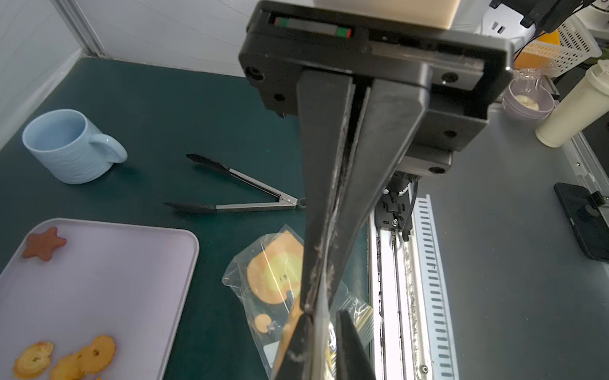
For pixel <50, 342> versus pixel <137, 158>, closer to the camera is pixel <50, 342>.
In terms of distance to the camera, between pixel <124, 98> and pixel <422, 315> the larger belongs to pixel <124, 98>.
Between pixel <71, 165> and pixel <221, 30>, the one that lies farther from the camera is pixel <221, 30>.
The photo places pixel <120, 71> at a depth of 66 cm.
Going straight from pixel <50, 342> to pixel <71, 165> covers 25 cm.
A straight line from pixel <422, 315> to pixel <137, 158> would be 59 cm long.
